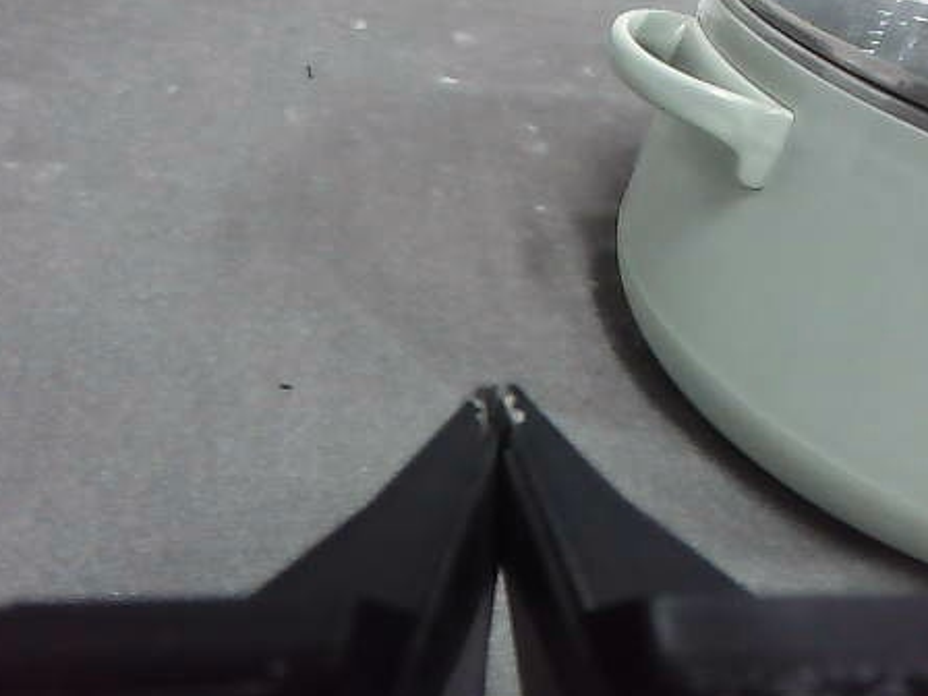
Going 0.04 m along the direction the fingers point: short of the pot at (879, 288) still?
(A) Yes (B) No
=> (A)
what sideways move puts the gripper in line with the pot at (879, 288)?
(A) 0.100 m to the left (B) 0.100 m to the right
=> (B)
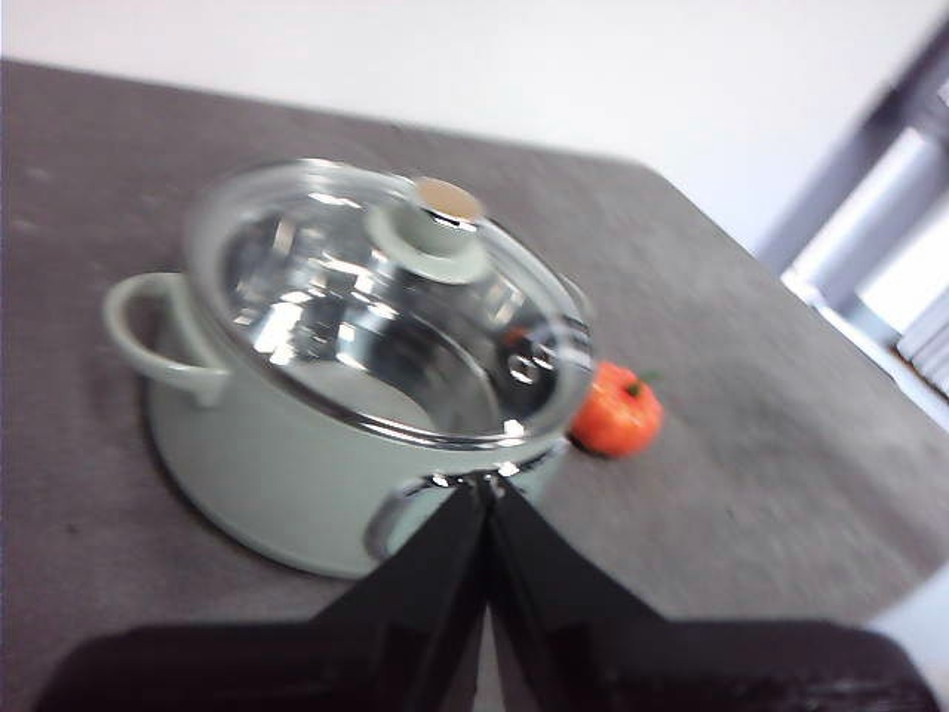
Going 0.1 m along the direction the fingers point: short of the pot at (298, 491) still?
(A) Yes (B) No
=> (A)
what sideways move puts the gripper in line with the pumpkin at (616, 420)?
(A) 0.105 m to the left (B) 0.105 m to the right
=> (B)
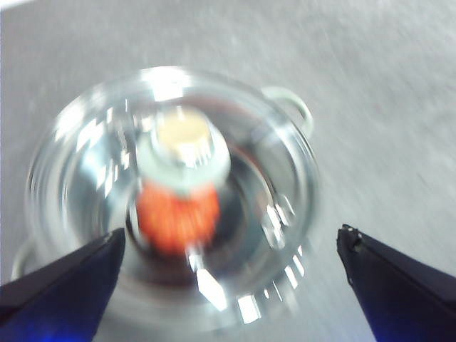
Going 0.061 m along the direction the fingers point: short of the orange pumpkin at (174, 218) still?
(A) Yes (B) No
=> (A)
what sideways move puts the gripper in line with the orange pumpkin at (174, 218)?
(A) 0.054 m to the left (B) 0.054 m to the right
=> (A)
